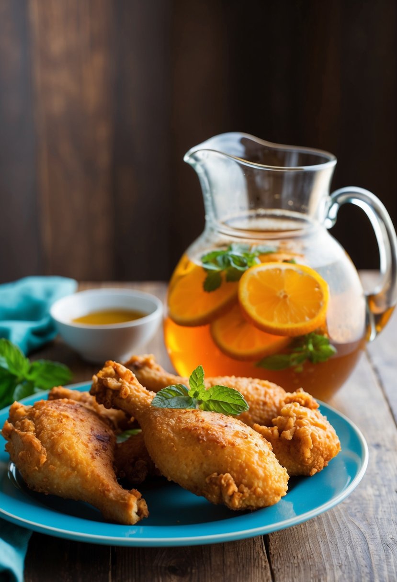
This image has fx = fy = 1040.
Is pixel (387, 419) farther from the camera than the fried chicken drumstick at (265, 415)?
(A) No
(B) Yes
B
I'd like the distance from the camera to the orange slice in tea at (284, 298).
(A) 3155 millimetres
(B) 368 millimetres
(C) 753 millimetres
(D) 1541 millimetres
C
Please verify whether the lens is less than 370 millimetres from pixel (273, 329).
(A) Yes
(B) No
B
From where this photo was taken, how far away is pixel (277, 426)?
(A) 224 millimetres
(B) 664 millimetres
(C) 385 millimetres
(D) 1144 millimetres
B
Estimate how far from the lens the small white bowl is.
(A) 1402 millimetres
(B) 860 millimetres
B
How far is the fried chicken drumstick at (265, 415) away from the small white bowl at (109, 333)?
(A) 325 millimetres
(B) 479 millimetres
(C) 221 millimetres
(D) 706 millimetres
C
